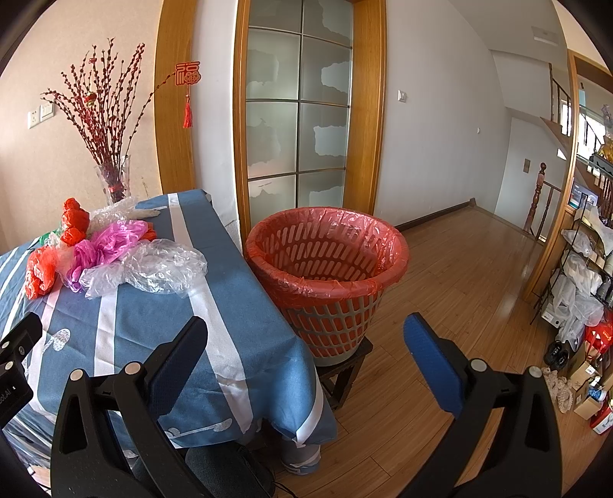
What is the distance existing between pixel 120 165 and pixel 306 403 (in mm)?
766

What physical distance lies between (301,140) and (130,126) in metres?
1.089

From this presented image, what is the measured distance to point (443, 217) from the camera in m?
2.548

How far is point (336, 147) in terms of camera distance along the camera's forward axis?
165.3cm

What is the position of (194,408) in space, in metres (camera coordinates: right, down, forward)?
(-0.109, 0.157, 0.175)

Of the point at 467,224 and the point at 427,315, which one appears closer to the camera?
the point at 427,315

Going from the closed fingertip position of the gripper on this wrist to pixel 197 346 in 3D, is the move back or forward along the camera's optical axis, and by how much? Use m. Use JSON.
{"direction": "back", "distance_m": 0.037}

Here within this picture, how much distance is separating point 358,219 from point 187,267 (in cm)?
36.3

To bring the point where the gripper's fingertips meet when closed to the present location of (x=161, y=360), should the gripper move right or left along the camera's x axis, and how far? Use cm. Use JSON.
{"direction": "left", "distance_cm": 5.3}

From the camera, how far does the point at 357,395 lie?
823mm

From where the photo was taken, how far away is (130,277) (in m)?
0.239

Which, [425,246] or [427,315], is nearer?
[427,315]

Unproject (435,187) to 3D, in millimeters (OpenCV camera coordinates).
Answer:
(1366, -651, 2175)

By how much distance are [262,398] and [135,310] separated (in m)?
0.181

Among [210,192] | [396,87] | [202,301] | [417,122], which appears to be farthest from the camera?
[417,122]

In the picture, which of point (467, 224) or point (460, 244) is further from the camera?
point (467, 224)

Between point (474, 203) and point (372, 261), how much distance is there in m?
3.859

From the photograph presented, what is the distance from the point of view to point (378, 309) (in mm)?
1272

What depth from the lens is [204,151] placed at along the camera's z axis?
3.056 feet

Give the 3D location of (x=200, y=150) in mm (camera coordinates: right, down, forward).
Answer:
(-470, -443, 916)

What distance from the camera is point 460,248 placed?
1912 millimetres

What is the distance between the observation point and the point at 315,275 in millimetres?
576

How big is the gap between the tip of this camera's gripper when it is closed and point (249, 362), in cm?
10.8

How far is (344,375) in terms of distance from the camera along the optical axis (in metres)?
0.618

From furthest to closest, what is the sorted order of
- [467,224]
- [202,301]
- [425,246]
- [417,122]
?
[467,224] → [425,246] → [417,122] → [202,301]

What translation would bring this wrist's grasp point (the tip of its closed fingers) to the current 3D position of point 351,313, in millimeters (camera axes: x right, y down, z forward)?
(69, 61, 219)

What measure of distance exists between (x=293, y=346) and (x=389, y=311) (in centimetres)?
117.6
